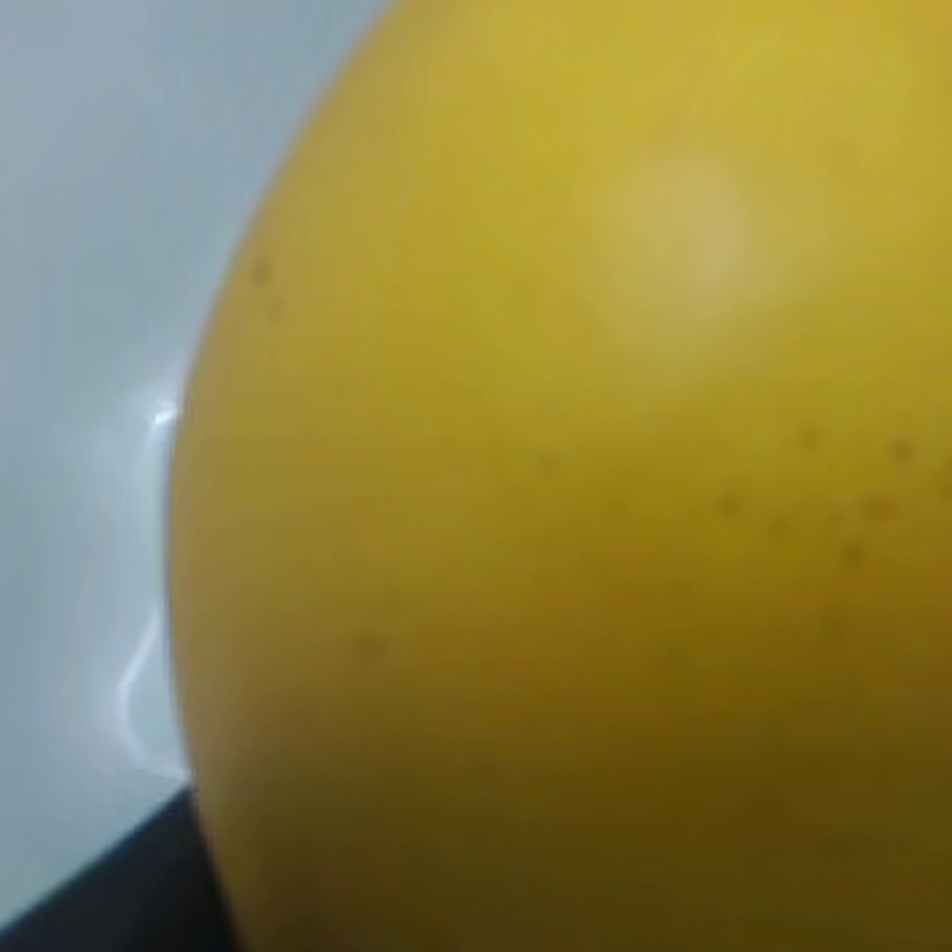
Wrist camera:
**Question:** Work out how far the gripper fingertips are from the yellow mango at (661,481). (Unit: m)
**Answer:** 0.062

